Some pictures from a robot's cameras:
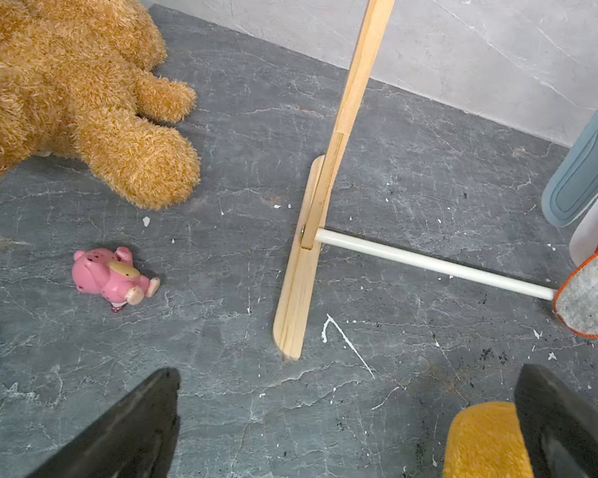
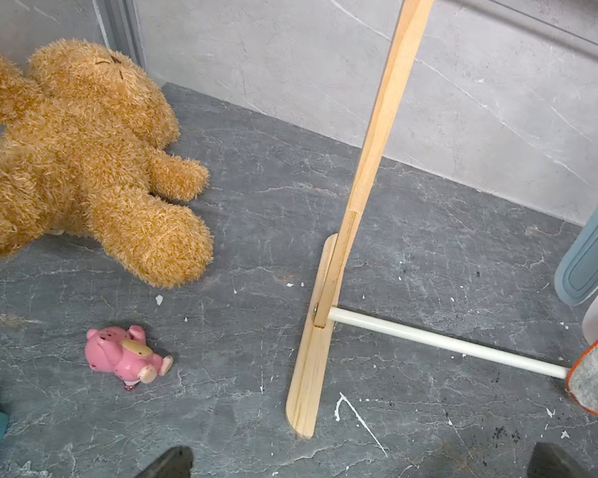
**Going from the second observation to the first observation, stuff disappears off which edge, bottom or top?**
top

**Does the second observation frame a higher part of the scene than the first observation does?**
yes

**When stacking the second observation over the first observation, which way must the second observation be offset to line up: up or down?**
up

